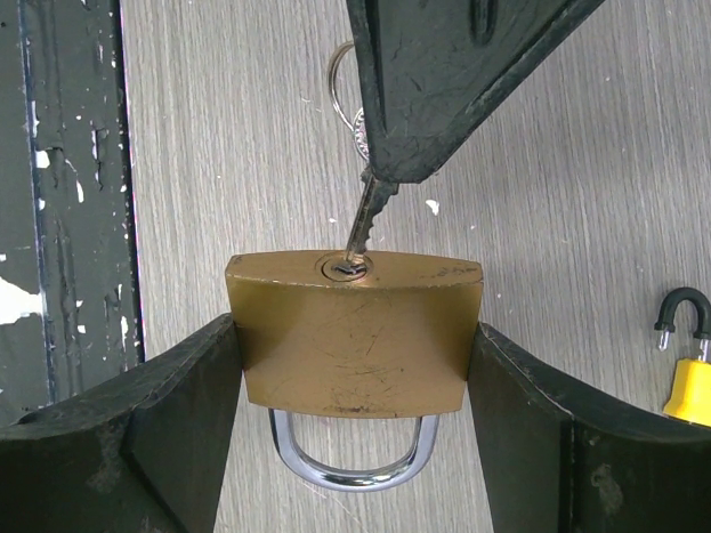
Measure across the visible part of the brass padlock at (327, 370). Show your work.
Physical size ~ 6.5 cm
Edge pixels: (244, 370), (466, 370)
Size in pixels = 466 - 244 = 222 px
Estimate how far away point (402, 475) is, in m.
0.17
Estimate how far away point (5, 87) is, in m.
0.32
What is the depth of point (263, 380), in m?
0.15
